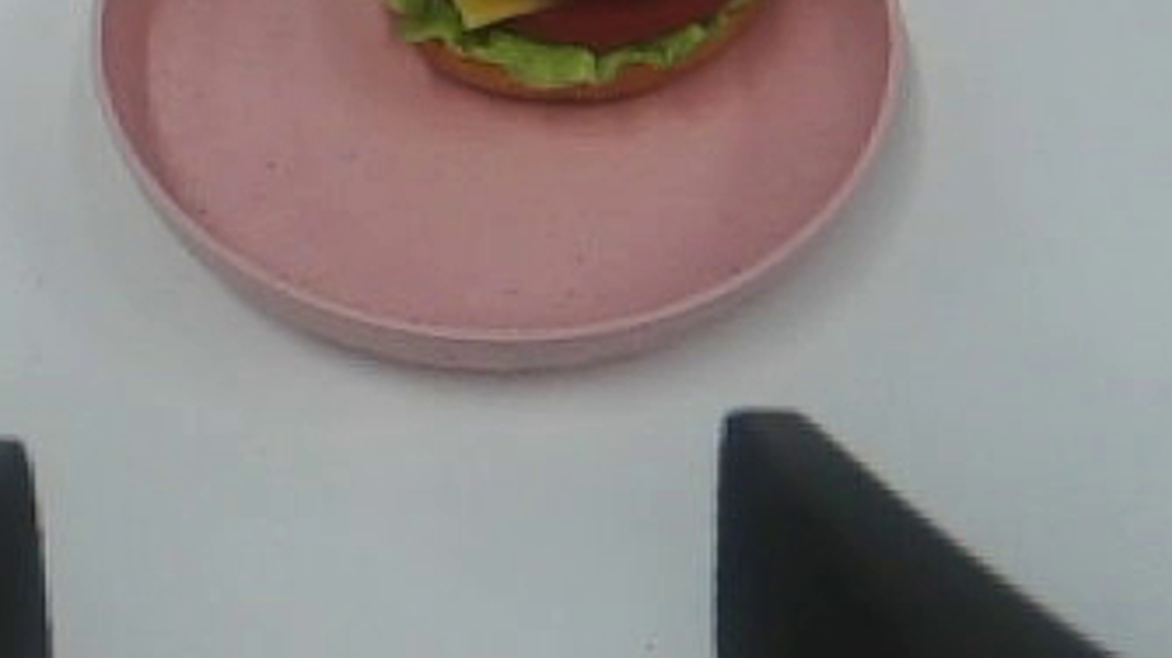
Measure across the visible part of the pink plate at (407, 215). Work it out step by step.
Actual size ≈ 19.9 cm
Edges: (99, 13), (870, 157)
Size in pixels = √((870 − 99)² + (157 − 13)²) = 784 px
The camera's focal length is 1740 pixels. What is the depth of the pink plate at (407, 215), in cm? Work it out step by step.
Distance from the camera = focal length × actual size / size in pixels = 1740 × 19.9 / 784 = 44.2 cm
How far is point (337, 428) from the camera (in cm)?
40.9
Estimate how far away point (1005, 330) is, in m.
0.42
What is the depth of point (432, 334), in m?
0.39
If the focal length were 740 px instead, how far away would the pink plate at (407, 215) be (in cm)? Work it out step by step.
Distance from the camera = focal length × actual size / size in pixels = 740 × 19.9 / 784 = 18.8 cm
